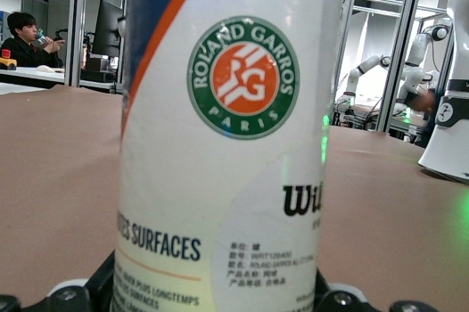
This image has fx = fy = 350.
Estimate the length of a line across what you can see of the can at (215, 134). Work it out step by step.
True size ≈ 5.8 cm
Endpoints: (123, 130), (327, 140)
Apparent size = √((327 - 123)² + (140 - 130)²) = 204 px
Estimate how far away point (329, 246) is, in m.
0.294
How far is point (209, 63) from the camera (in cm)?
8.5
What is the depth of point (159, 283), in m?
0.091
